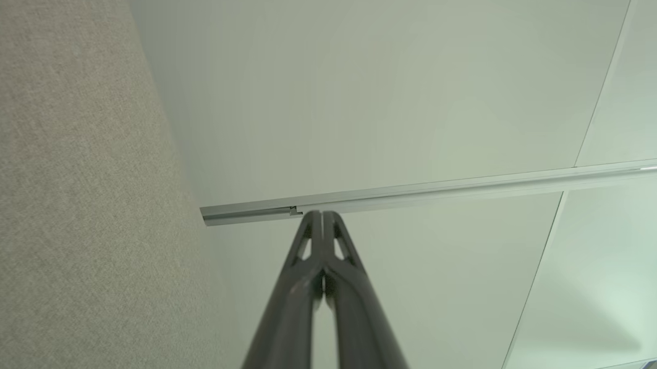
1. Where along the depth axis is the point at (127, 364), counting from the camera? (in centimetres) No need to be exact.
23cm
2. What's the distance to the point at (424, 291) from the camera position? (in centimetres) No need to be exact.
102cm
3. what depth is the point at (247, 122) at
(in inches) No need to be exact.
27in
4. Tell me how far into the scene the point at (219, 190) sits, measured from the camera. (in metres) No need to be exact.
0.77m
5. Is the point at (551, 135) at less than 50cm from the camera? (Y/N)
N
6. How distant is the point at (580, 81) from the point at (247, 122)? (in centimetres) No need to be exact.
80cm
